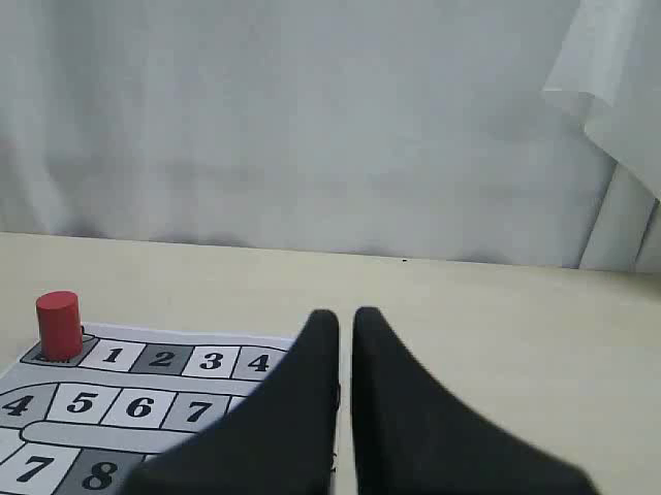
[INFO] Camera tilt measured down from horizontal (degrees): 23
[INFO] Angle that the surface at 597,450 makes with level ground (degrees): 0
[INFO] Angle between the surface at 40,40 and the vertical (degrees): 3
